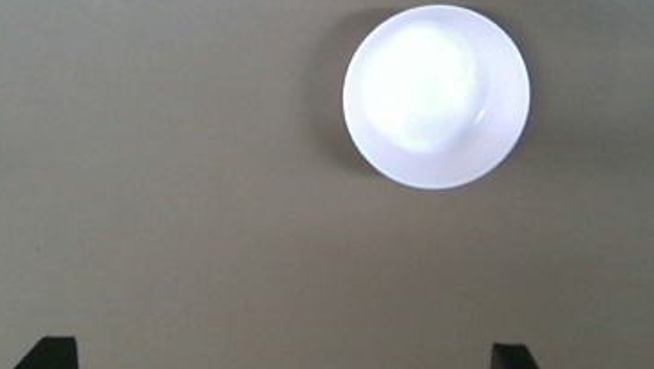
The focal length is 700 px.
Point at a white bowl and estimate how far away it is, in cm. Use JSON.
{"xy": [438, 93], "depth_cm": 48.7}
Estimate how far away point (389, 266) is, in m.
0.517
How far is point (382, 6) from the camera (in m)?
0.480
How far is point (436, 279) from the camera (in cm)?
51.9
